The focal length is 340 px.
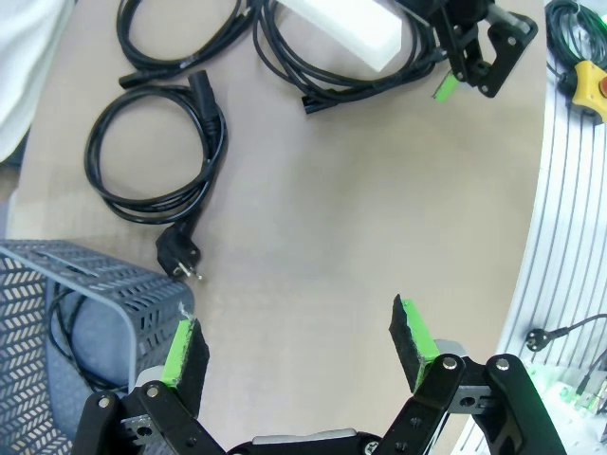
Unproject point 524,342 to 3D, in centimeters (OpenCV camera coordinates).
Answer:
(33.4, 16.7, 42.9)

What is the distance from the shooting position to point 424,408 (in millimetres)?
77

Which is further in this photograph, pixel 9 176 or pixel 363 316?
pixel 9 176

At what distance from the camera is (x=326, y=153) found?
30.5 centimetres

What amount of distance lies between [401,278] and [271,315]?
0.410ft

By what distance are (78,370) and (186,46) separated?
15.11 inches

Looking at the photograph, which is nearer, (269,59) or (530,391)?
(530,391)

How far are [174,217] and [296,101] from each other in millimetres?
156

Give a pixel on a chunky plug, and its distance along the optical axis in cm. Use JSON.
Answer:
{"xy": [181, 257], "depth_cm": 29.2}

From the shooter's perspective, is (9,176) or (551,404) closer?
(9,176)

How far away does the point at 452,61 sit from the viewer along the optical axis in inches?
7.19

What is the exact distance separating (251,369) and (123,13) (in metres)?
0.42

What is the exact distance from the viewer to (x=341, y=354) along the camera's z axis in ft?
1.02

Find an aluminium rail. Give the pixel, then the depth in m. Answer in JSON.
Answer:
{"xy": [569, 238], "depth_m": 0.421}

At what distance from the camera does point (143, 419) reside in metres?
0.08

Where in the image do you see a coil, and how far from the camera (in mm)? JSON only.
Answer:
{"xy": [219, 133], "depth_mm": 299}

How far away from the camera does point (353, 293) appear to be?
30.8 centimetres

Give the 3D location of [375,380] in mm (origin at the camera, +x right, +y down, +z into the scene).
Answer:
(68, 144, 310)

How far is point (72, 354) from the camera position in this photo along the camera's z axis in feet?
1.05

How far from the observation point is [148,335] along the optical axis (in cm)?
21.7
